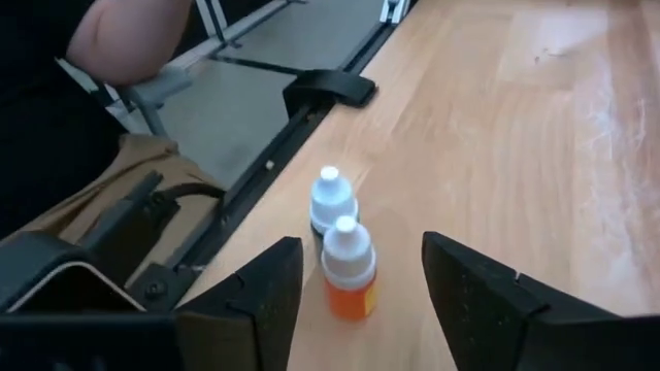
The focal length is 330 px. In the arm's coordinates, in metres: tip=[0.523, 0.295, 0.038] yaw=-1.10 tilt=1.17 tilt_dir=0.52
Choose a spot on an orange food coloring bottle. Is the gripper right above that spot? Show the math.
Orange food coloring bottle: pixel (349, 273)
Where the gripper would land: (363, 243)
Error right in the picture ≈ -0.005 m
Error up in the picture ≈ -0.011 m
Picture right, in the arm's axes = (cos(yaw), sin(yaw)) = (cos(-1.10), sin(-1.10)) = (0.454, -0.891)
Picture up, in the arm's axes = (-sin(yaw), cos(yaw)) = (0.891, 0.454)
Move = error right · picture right + error up · picture up = -0.005 · (0.454, -0.891) + (-0.011) · (0.891, 0.454) = (-0.012, -0.001) m
Goal = tip + move = (0.523, 0.295) + (-0.012, -0.001) = (0.511, 0.294) m
Distance to move = √((-0.012)² + (-0.001)²) = 0.012 m
Lined up (within 0.02 m)? 0.012 < 0.02, so yes
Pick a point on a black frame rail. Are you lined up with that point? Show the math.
Black frame rail: pixel (309, 114)
Where the gripper would land: (363, 243)
Error right in the picture ≈ -0.028 m
Error up in the picture ≈ 0.125 m
Picture right, in the arm's axes = (cos(yaw), sin(yaw)) = (cos(-1.10), sin(-1.10)) = (0.454, -0.891)
Picture up, in the arm's axes = (-sin(yaw), cos(yaw)) = (0.891, 0.454)
Move = error right · picture right + error up · picture up = -0.028 · (0.454, -0.891) + 0.125 · (0.891, 0.454) = (0.099, 0.082) m
Goal = tip + move = (0.523, 0.295) + (0.099, 0.082) = (0.622, 0.377) m
Distance to move = √(0.099² + 0.082²) = 0.129 m
Lined up (within 0.02 m)? 0.129 ≥ 0.02, so no
